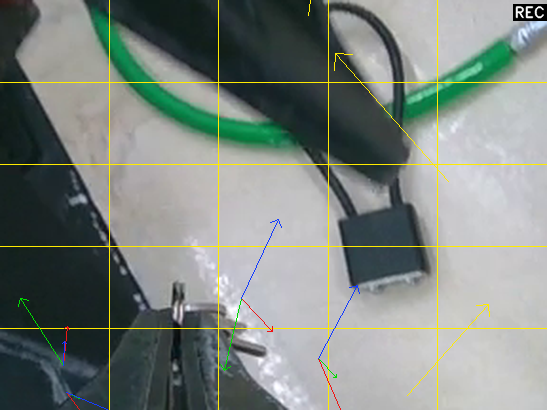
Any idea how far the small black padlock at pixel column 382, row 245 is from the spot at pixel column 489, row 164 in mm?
60 mm

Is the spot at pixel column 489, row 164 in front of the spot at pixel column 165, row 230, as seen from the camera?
yes

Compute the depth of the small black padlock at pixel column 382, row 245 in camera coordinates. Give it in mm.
362 mm

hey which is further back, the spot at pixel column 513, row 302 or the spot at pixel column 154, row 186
the spot at pixel column 154, row 186

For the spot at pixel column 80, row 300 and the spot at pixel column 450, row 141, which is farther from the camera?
the spot at pixel column 450, row 141

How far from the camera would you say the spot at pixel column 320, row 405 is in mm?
376 mm

